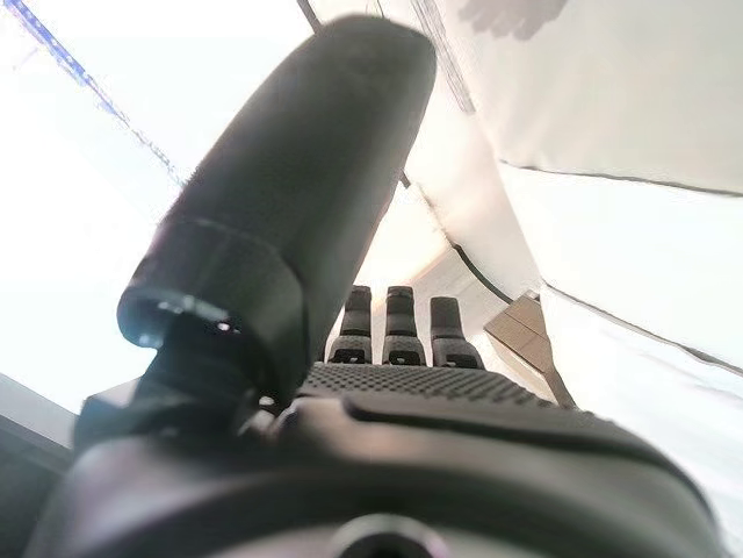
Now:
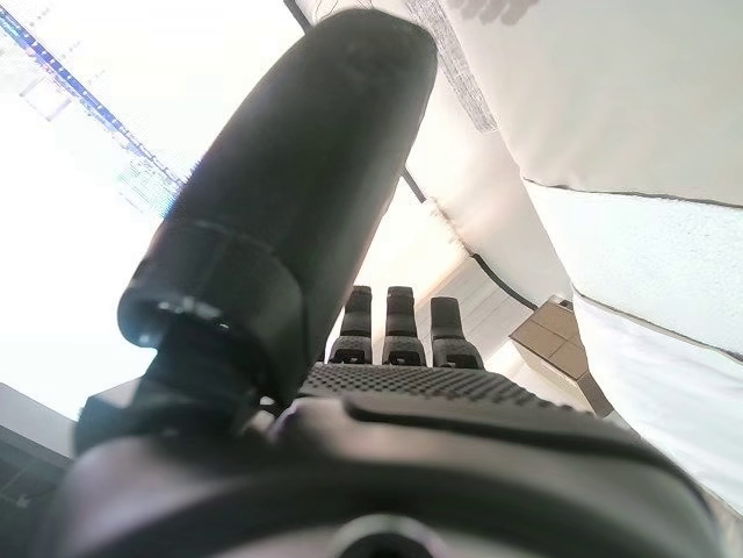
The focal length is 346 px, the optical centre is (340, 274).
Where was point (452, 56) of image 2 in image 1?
[442, 37]
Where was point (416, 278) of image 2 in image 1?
[397, 266]
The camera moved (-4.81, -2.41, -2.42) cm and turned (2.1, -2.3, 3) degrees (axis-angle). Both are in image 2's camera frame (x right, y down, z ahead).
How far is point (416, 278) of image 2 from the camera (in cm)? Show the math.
Match in image 1: (397, 266)
Lens distortion: small
With the camera's turn undone = (397, 266) rotated by (-2.1, 2.3, -3) degrees = (411, 275)
Parallax in x = 411 - 416 = -5 px, too small to triangulate
Estimated depth ≈ 344.4 cm
